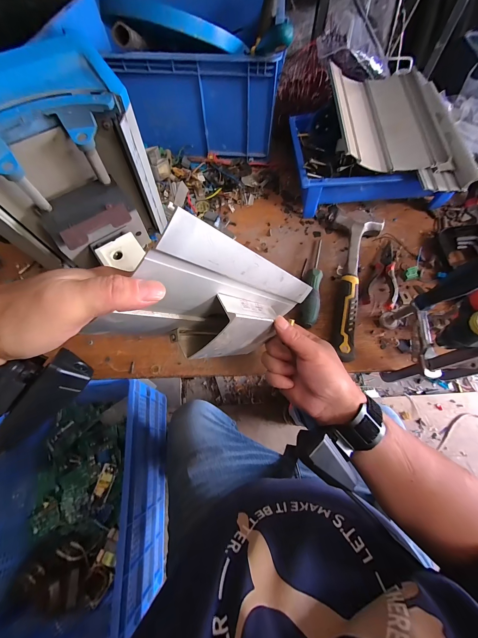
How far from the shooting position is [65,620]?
0.633m

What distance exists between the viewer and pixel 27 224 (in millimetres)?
339

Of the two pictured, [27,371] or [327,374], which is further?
[327,374]

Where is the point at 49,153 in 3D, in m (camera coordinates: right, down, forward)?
(-0.228, -0.199, 0.302)

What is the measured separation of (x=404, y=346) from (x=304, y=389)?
24.3 cm

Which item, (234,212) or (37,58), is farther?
(234,212)

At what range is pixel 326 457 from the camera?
0.248 m

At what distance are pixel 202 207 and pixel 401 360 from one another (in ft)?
1.552

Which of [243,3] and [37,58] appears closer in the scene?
[37,58]

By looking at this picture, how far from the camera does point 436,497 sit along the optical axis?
23.9 cm

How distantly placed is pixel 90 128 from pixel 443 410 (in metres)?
1.304

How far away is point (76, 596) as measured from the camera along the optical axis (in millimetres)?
668

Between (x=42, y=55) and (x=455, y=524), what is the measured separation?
635 mm

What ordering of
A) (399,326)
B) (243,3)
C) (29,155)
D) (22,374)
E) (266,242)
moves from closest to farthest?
1. (22,374)
2. (29,155)
3. (399,326)
4. (266,242)
5. (243,3)

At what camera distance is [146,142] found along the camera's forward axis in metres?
0.577

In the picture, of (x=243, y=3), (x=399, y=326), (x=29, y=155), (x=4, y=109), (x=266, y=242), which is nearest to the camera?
(x=4, y=109)

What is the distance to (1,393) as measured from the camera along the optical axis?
15.9cm

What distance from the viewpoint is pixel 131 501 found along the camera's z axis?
62.9 cm

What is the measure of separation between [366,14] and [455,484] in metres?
1.266

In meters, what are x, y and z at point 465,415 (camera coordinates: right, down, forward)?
(0.852, 0.365, 0.946)

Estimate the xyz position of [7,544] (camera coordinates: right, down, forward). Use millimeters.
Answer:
(-722, 702, 782)

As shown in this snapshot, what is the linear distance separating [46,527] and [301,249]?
1099 millimetres

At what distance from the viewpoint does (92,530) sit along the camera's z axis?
73.5cm
